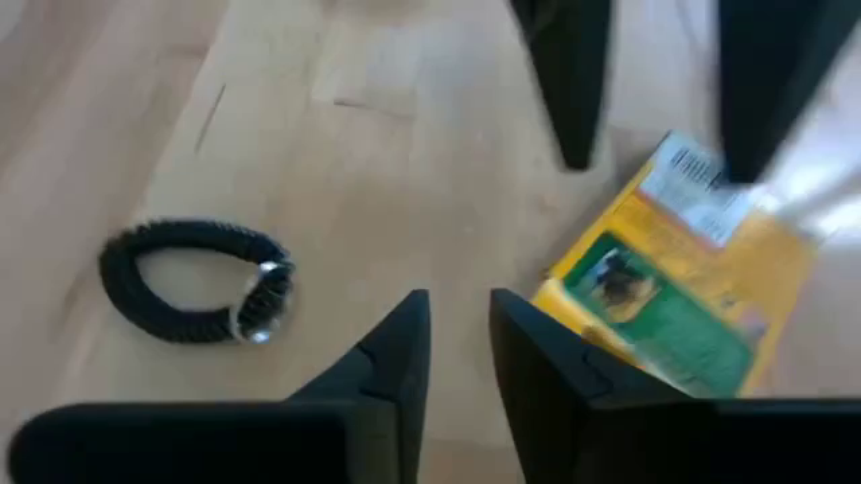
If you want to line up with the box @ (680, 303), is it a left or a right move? right
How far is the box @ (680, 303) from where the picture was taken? 14.9 centimeters
